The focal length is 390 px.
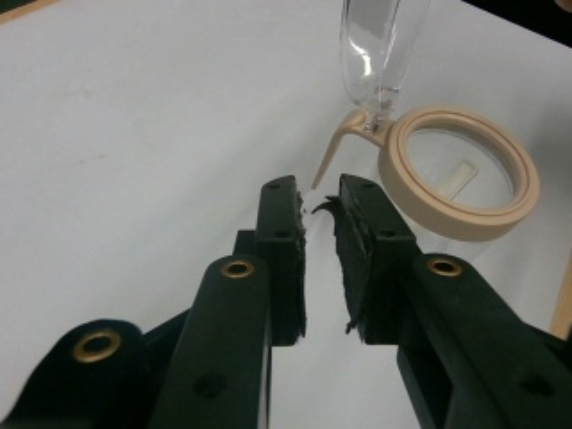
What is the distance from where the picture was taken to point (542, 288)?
0.271 m

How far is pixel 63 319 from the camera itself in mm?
214

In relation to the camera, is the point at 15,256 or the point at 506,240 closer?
the point at 15,256

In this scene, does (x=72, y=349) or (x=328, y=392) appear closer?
(x=72, y=349)

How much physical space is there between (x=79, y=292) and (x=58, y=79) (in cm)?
19.4

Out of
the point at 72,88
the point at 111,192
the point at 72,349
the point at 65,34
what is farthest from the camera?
the point at 65,34

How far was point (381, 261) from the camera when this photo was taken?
0.074m

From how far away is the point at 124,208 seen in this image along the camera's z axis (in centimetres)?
25.9

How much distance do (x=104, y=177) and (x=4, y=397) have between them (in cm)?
14.1

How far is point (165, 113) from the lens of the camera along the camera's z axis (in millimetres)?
313

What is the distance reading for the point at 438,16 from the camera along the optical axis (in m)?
0.467

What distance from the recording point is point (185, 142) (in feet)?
0.982

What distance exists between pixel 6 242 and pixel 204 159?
136 millimetres

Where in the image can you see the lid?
[374,34]

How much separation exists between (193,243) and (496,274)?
0.211 m

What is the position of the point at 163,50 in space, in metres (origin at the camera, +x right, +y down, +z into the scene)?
(-0.113, -0.151, 0.358)

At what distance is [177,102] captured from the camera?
32.2 centimetres

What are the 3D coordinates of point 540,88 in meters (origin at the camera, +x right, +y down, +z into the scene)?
(0.274, -0.136, 0.412)
